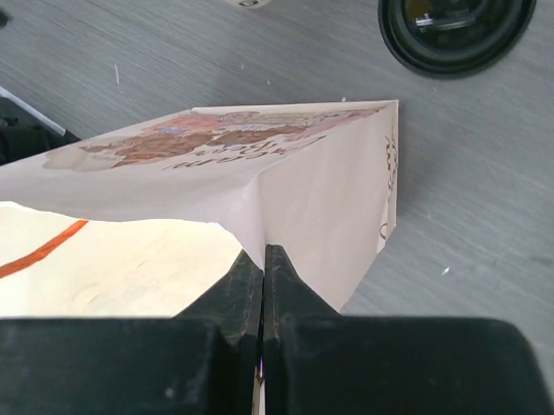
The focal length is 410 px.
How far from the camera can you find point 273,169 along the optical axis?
0.149 metres

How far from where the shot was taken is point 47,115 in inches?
21.17

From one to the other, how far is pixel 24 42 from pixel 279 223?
562 millimetres

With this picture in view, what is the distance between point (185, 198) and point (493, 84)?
312mm

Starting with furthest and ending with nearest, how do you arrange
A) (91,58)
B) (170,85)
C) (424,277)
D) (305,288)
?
(91,58) > (170,85) > (424,277) > (305,288)

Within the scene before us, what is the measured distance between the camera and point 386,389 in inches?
1.19

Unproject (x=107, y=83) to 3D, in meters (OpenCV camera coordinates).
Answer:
(-0.209, -0.153, 0.491)

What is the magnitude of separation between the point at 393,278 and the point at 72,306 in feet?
0.942

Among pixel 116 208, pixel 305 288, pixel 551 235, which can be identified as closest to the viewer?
pixel 305 288

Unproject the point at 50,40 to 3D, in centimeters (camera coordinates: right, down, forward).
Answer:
(-29.6, -21.7, 51.6)

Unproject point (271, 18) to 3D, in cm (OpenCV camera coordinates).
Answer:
(-0.5, -18.9, 40.1)

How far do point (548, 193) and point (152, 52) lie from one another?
42.4 centimetres

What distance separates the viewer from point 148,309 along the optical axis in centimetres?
22.4

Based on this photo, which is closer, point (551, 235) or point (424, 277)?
point (551, 235)

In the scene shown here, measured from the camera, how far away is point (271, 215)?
146 mm

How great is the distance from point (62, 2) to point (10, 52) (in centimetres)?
11.7

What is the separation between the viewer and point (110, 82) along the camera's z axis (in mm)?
489

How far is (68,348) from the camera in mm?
32

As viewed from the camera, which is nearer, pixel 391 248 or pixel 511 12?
pixel 511 12

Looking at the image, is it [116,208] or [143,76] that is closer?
[116,208]

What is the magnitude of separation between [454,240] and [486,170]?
0.067 meters

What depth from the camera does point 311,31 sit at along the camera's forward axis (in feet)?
1.275

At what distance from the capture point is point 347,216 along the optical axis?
221mm
